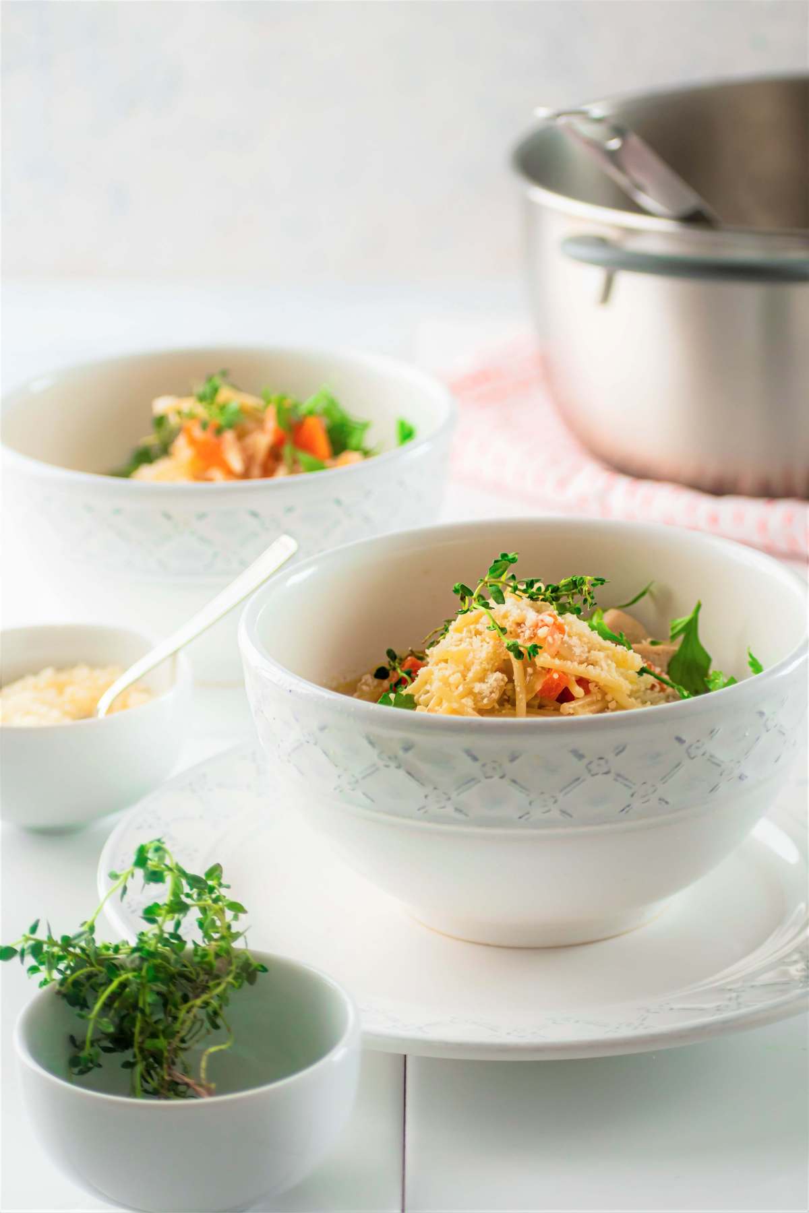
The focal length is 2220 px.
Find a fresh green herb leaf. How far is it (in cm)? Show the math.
Position in the image: (689, 654)
Edge pixels: (692, 694), (698, 602)
Size in the image = √((698 - 692)² + (694 - 602)²) = 92 px
Actual size ≈ 2.5 cm
Depth = focal length · actual size / size in the image = 2220 · 2.5 / 92 = 60.3 cm
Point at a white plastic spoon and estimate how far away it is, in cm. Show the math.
Position in the image: (203, 618)
Edge pixels: (96, 709), (295, 542)
Size in the image = √((295 - 96)² + (709 - 542)²) = 260 px
Actual size ≈ 7.6 cm
Depth = focal length · actual size / size in the image = 2220 · 7.6 / 260 = 64.9 cm
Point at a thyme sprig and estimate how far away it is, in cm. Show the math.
Position in the image: (519, 588)
Edge pixels: (427, 637), (604, 583)
Size in the image = √((604 - 427)² + (637 - 583)²) = 185 px
Actual size ≈ 4.8 cm
Depth = focal length · actual size / size in the image = 2220 · 4.8 / 185 = 57.6 cm
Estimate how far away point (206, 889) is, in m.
0.528
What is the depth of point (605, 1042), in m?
0.501
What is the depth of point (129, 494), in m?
0.696
